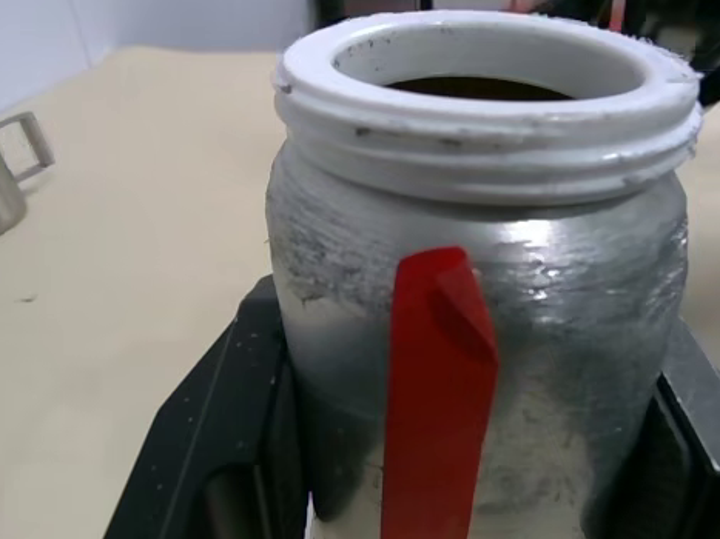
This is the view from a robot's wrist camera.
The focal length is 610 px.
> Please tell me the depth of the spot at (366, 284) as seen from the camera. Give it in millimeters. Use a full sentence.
The camera is separated from the spot at (366, 284) by 56 millimeters.
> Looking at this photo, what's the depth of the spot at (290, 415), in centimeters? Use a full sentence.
In camera coordinates, the spot at (290, 415) has a depth of 7 centimeters.
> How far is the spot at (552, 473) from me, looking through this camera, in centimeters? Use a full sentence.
From where the picture was taken, the spot at (552, 473) is about 6 centimeters away.
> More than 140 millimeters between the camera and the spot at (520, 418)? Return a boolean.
False
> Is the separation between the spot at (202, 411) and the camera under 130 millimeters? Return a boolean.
True
